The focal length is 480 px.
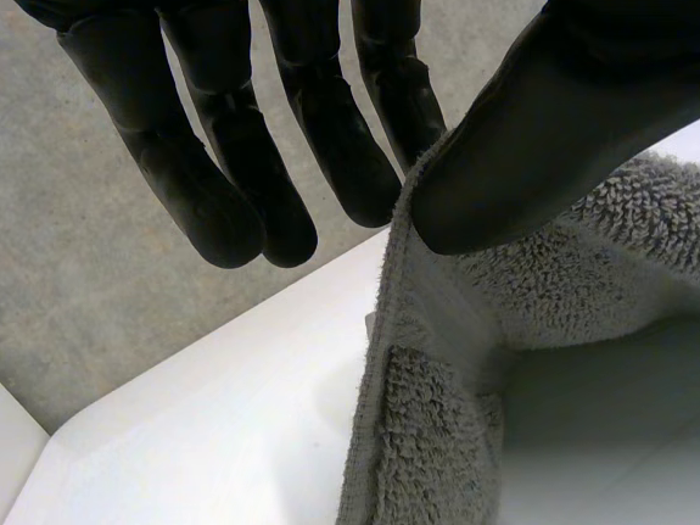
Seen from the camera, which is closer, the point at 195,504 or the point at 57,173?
the point at 195,504

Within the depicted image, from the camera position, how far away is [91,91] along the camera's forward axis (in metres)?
0.597

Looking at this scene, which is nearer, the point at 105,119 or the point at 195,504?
the point at 195,504

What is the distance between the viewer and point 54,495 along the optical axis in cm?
48.3

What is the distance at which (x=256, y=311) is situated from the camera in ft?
2.238

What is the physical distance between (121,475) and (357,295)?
0.294 meters

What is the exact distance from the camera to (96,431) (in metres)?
0.570

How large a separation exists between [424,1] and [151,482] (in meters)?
0.693

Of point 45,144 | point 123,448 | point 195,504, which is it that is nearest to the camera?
point 195,504

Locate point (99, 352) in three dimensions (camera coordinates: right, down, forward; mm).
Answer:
(-342, 124, 660)

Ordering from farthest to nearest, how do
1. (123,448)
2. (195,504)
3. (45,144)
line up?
1. (45,144)
2. (123,448)
3. (195,504)

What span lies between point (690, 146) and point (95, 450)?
73.4 cm

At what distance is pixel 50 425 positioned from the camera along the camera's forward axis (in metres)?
0.656

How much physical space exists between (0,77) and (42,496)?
0.470 meters

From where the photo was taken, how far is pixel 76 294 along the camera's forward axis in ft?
2.094

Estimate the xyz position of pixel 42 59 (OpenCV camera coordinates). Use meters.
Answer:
(-0.364, -0.241, 0.576)

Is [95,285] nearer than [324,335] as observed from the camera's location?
No

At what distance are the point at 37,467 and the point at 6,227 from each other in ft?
0.960

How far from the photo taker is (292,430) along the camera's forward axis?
1.237ft

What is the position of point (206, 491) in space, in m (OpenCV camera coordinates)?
(-0.109, 0.174, 0.362)

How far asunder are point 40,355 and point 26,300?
7.7cm

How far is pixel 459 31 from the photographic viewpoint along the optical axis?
71.7 centimetres

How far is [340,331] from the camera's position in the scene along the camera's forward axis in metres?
0.490
